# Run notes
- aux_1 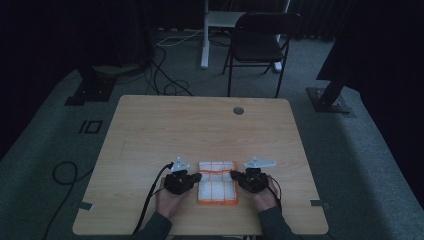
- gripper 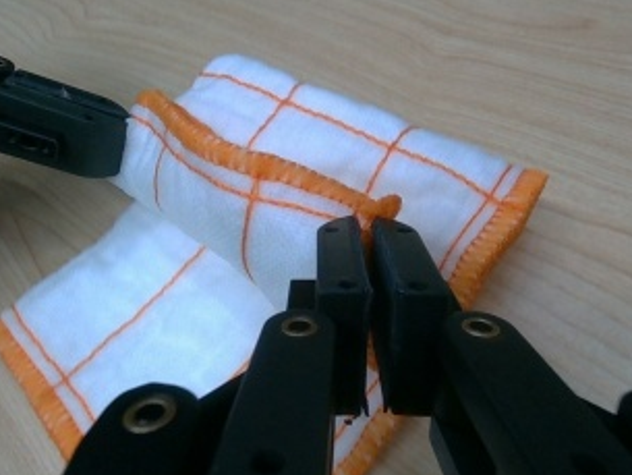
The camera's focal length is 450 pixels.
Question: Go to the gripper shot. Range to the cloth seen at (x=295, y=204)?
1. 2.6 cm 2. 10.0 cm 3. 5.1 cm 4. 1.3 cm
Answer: 2. 10.0 cm

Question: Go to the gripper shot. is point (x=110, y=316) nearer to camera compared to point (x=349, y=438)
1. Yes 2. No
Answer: 2. No

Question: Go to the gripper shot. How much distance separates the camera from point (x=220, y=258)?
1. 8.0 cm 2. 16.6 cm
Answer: 2. 16.6 cm

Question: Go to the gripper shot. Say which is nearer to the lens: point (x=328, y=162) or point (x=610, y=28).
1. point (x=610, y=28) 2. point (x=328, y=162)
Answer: 2. point (x=328, y=162)

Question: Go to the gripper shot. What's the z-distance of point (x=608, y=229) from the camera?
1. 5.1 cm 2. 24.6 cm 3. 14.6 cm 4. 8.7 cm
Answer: 3. 14.6 cm

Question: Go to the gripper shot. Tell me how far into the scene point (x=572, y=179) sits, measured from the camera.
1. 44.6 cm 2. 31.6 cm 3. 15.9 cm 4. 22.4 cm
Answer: 3. 15.9 cm

